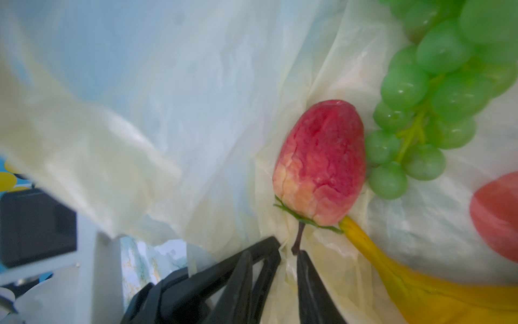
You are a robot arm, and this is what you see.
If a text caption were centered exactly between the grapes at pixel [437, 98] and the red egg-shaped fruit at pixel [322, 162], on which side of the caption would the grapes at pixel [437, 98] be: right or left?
Right.
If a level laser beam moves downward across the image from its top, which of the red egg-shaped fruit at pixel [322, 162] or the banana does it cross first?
The red egg-shaped fruit.
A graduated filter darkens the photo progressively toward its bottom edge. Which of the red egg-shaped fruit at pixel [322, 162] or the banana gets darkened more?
The banana.
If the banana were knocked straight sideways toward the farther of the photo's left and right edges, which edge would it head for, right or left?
Left.
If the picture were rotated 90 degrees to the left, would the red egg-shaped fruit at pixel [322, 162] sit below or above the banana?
Below.
